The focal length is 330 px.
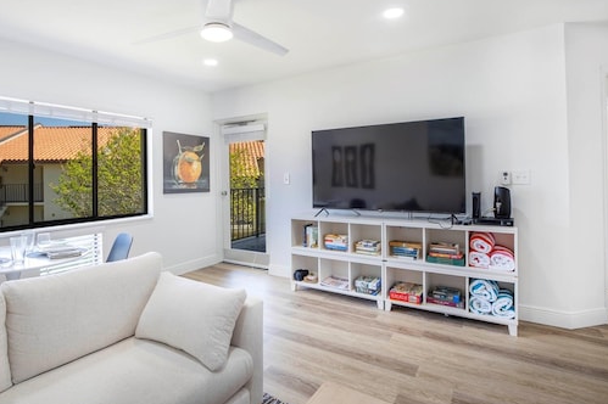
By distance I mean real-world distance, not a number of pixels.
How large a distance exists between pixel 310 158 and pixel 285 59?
3.91ft

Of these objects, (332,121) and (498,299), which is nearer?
(498,299)

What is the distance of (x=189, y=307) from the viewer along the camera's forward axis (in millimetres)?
1583

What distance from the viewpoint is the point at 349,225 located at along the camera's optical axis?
348 cm

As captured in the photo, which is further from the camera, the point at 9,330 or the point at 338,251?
the point at 338,251

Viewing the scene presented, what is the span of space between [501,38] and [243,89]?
294 cm

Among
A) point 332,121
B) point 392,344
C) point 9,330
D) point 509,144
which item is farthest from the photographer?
point 332,121

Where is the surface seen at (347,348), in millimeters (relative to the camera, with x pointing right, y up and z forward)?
(308, -1083, 2565)

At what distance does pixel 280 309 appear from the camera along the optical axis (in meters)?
3.26

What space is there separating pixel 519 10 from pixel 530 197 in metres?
1.51

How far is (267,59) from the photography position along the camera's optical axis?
3396mm

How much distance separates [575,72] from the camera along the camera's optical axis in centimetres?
293

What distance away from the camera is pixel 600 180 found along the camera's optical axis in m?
3.00

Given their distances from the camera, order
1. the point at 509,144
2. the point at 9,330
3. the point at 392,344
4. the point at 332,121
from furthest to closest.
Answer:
the point at 332,121 > the point at 509,144 > the point at 392,344 > the point at 9,330

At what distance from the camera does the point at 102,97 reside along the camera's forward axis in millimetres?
3374

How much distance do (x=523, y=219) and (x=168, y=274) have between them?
2948 millimetres

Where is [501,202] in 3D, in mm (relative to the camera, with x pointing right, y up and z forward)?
(1633, 5, 2958)

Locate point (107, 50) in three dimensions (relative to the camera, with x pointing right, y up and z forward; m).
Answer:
(-1.89, 1.46, 2.95)

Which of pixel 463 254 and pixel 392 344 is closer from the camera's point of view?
pixel 392 344

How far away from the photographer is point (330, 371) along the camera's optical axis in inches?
88.9

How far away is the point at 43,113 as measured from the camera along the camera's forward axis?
9.49 ft

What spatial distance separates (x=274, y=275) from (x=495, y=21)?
3486 mm

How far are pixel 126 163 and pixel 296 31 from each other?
2540 mm
